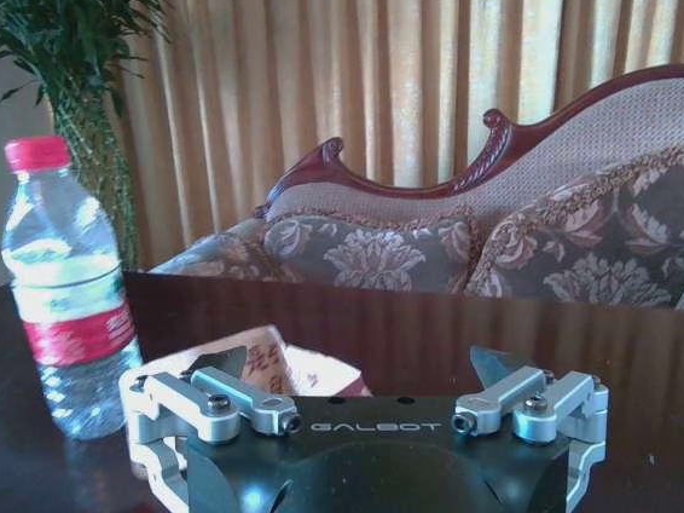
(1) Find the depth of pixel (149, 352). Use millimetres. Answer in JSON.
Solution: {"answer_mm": 444}
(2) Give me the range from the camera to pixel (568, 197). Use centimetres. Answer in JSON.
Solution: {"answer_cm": 134.1}
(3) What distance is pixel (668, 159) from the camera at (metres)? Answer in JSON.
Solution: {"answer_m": 1.236}
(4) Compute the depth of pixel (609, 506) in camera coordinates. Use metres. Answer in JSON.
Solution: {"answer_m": 0.262}
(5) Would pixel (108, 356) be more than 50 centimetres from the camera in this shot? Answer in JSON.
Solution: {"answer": false}
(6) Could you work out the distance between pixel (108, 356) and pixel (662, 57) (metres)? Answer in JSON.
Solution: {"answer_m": 2.224}
